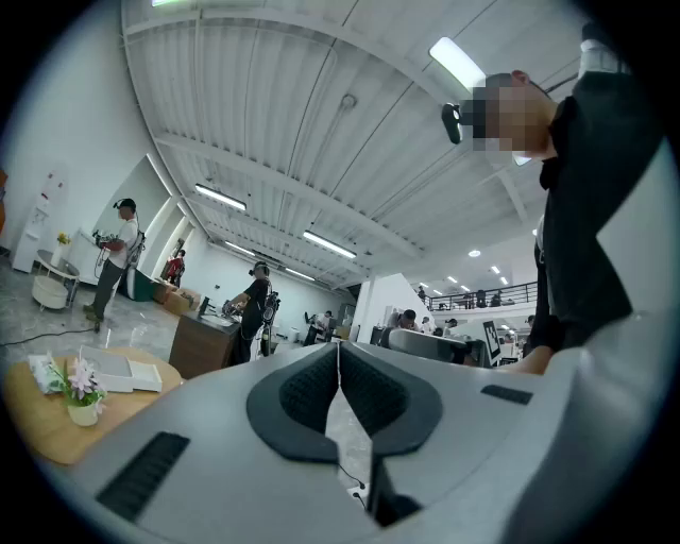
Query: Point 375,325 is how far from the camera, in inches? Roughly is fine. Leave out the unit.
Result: 163
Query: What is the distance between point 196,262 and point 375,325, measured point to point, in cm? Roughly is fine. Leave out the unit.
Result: 614
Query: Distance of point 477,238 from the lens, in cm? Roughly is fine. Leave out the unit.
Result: 221
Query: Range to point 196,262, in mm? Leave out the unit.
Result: 4451
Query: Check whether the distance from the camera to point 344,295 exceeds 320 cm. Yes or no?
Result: Yes
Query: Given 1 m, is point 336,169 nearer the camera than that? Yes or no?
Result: No
